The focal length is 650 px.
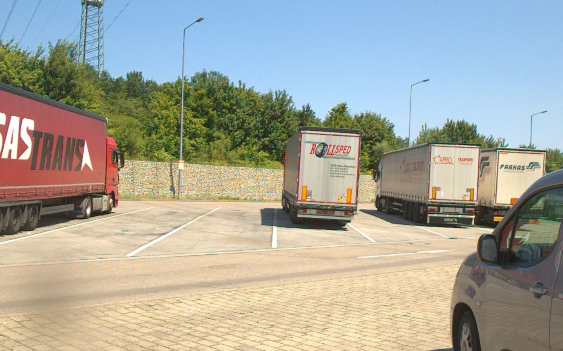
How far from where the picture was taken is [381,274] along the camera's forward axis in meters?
11.3

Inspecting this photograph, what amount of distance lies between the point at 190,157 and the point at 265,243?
32858 mm

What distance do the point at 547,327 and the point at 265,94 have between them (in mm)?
60186

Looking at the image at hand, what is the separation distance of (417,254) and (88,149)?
14300 mm

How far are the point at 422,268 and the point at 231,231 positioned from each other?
12.1 m

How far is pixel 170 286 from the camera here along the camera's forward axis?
10258mm

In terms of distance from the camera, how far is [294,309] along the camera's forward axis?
7.81m

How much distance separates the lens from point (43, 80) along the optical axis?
44.2 metres

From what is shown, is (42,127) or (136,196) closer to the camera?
(42,127)

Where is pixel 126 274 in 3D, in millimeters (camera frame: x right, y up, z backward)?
(-2854, -1752, -11961)

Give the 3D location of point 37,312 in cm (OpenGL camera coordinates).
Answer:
(-300, -161, -796)

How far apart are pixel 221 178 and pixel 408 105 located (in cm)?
2637

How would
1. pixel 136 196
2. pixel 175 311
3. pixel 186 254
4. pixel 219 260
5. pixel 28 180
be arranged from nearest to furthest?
pixel 175 311, pixel 219 260, pixel 186 254, pixel 28 180, pixel 136 196

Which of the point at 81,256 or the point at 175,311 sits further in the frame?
the point at 81,256

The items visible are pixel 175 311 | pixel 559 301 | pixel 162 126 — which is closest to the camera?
pixel 559 301

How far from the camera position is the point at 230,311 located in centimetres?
760

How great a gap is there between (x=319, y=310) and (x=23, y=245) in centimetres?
1125

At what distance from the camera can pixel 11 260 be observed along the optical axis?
14021mm

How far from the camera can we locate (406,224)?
105 feet

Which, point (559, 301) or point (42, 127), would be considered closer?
point (559, 301)

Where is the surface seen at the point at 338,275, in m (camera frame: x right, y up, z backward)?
(1.05, -1.79, -12.03)

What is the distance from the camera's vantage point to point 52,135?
21410 mm

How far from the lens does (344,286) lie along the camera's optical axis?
9884 millimetres
